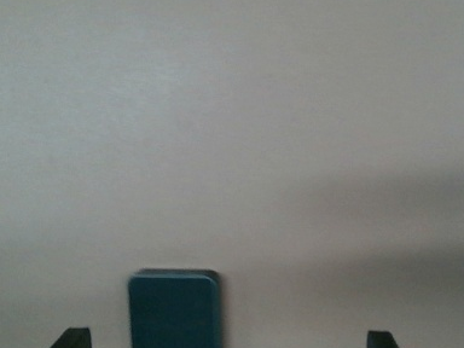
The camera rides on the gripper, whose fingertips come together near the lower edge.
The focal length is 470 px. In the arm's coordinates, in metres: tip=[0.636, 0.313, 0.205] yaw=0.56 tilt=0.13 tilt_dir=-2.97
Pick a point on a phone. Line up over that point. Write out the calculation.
Phone: pixel (175, 322)
Where the gripper would land: (278, 230)
Offset right in the image ≈ -0.080 m
Offset up in the image ≈ -0.071 m
Image right, in the arm's axes = (cos(yaw), sin(yaw)) = (cos(0.56), sin(0.56)) = (0.847, 0.531)
Image up, in the arm's axes = (-sin(yaw), cos(yaw)) = (-0.531, 0.847)
Move = offset right × image right + offset up × image up = -0.080 × (0.847, 0.531) + (-0.071) × (-0.531, 0.847) = (-0.030, -0.103) m
Goal = tip + move = (0.636, 0.313) + (-0.030, -0.103) = (0.606, 0.210) m
Length of the move = √((-0.030)² + (-0.103)²) = 0.107 m
Lined up already (within 0.02 m)? 0.107 ≥ 0.02, so no
